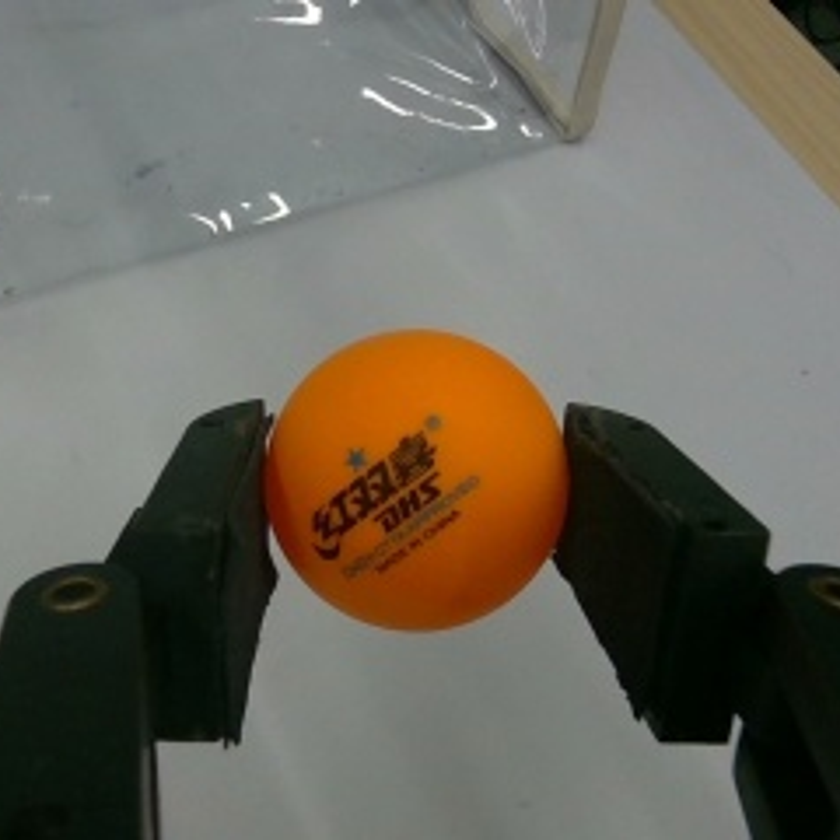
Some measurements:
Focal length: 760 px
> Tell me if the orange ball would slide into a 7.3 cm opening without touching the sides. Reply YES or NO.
YES
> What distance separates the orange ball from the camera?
roughly 8.0 cm
